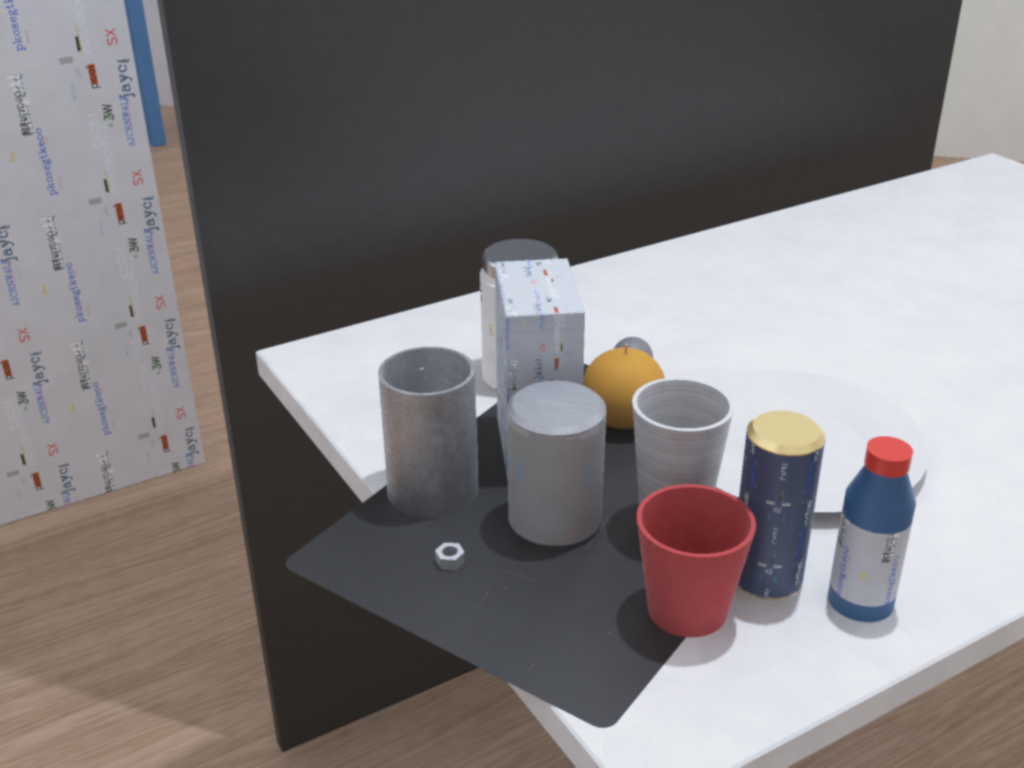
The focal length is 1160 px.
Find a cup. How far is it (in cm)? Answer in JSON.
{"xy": [678, 446], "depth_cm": 83.5}
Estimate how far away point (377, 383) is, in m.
1.104
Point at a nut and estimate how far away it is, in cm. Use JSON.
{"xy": [450, 556], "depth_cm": 86.6}
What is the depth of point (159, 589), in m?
1.877
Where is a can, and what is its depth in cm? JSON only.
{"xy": [780, 500], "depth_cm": 78.7}
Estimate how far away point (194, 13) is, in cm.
108.9
